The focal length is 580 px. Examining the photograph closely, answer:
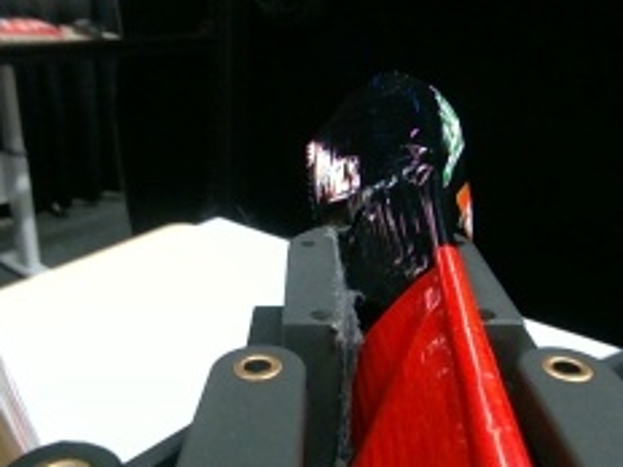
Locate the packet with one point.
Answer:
(428,441)

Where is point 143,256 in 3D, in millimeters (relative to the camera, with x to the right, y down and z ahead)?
(-149, 20, 523)

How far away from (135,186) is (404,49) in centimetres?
76.3

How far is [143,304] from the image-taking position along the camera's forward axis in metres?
0.450

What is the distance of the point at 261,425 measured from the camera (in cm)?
6.2

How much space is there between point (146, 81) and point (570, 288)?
110.9 cm

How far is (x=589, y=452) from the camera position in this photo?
0.187ft

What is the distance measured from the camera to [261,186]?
1701mm

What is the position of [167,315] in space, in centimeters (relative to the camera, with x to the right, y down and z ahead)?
(-10.8, 6.2, 44.0)

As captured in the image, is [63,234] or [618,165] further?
[63,234]

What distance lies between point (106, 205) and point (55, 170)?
258 mm

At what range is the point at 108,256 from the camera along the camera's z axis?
51.8 centimetres

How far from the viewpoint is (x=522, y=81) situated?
1202mm

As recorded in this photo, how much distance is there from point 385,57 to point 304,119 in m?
0.285

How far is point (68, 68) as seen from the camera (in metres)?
2.083

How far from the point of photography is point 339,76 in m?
1.452

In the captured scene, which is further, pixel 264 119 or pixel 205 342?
pixel 264 119

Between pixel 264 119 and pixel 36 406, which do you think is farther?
pixel 264 119
